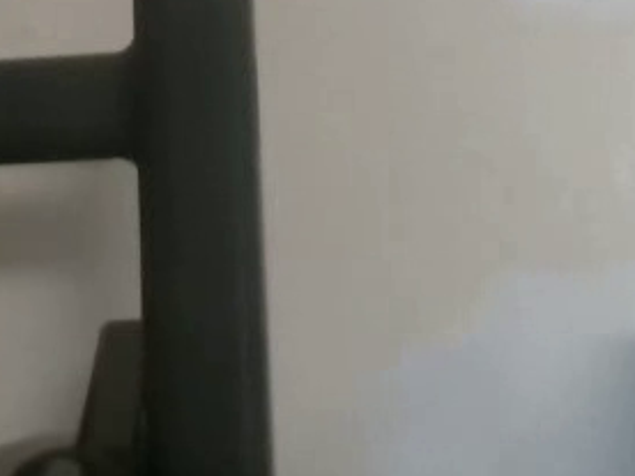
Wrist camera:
- Please tell me the depth of the point at 415,28 as seen from the camera.
- 23.9 centimetres
- Estimate depth: the point at 378,290.
- 23.5 centimetres
- From the camera, how far is the point at 118,217?
- 23.7 centimetres
- How far is it from the point at 309,359 over to the point at 332,210?
- 2.5 centimetres
- If I drew a straight line from the point at 118,217 to the point at 555,438, how long would it be?
- 8.0 centimetres
